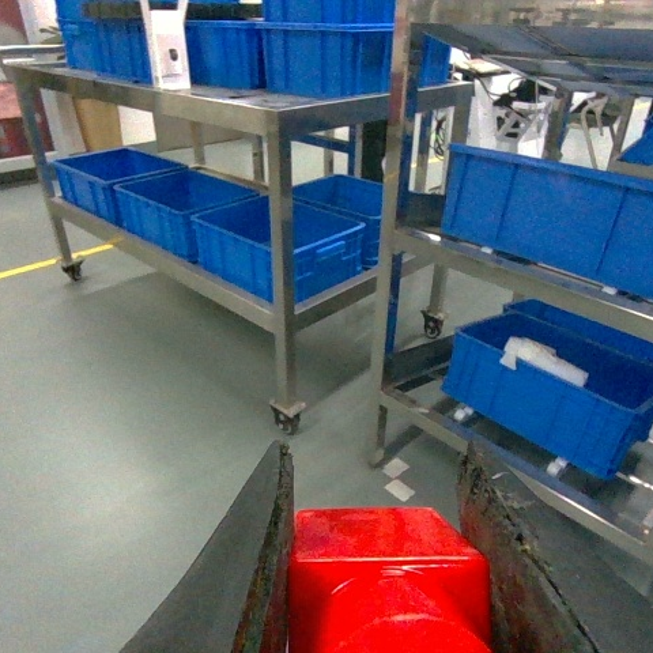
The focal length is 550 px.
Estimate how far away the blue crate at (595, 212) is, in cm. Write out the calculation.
Actual span ≈ 17.5 cm
Edge pixels: (582, 277), (604, 171)
Span in the image = √((604 − 582)² + (277 − 171)²) = 108 px
Depth = focal length × actual span ÷ span in the image = 550 × 17.5 ÷ 108 = 89.1 cm
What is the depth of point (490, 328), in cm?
140.0
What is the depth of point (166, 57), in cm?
151.7
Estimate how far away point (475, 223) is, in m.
1.070
